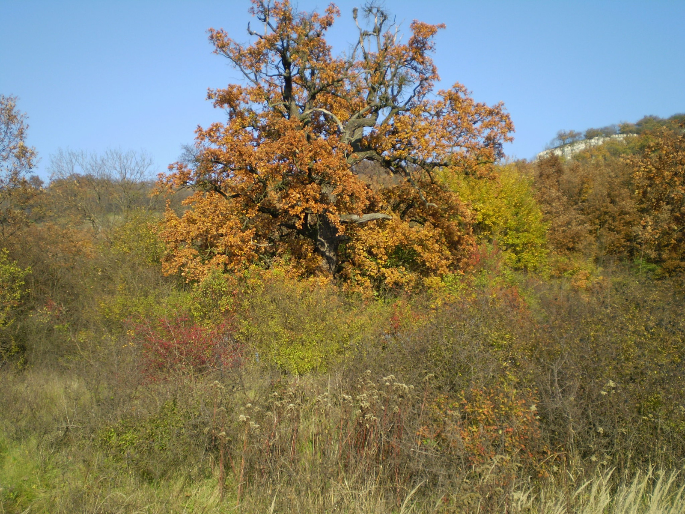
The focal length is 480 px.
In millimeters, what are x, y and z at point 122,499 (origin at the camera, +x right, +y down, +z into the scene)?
(-2308, 2541, 5074)

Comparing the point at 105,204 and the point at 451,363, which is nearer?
the point at 451,363

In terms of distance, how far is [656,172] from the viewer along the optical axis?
67.4 ft

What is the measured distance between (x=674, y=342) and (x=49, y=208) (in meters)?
27.6

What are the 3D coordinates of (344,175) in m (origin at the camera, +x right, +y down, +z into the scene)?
(0.08, -2.61, 15.50)

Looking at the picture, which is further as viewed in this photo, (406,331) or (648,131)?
(648,131)

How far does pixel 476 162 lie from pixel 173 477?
14.2m

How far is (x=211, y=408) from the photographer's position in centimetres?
611

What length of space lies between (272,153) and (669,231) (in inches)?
725

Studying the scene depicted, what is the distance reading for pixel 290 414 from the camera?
5.92 meters

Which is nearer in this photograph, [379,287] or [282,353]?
[282,353]

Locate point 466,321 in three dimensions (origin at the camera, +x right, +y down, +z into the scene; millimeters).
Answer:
(1933, 1008, 7527)

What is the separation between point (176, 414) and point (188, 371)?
8.08 ft

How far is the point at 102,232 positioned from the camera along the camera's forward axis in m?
23.9

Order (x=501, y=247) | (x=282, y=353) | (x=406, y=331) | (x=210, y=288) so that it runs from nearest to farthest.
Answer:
(x=406, y=331), (x=282, y=353), (x=210, y=288), (x=501, y=247)

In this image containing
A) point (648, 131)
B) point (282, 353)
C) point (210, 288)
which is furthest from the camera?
point (648, 131)

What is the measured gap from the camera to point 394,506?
5.14m

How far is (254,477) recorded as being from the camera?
17.7 feet

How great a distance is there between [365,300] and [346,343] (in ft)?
16.2

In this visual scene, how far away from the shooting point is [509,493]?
475 centimetres

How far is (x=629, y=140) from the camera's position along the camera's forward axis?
5803 cm

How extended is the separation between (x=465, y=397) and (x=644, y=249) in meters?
28.9

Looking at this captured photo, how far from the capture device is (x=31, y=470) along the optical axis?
5863 mm
